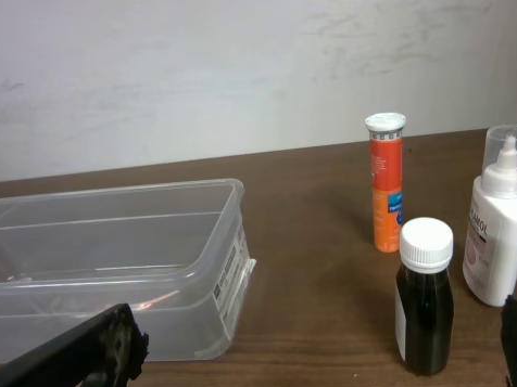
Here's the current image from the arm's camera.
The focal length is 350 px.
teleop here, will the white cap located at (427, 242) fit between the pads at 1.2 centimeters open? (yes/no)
No
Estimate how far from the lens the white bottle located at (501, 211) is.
24.0 centimeters
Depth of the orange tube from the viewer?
29.4 centimeters
